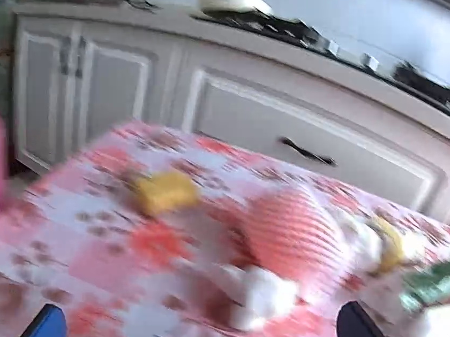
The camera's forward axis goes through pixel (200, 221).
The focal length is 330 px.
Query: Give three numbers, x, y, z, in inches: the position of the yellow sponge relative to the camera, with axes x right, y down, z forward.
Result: (-1.5, -0.9, 14.0)
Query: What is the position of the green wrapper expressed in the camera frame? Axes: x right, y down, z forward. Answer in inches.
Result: (9.1, 2.6, 10.0)
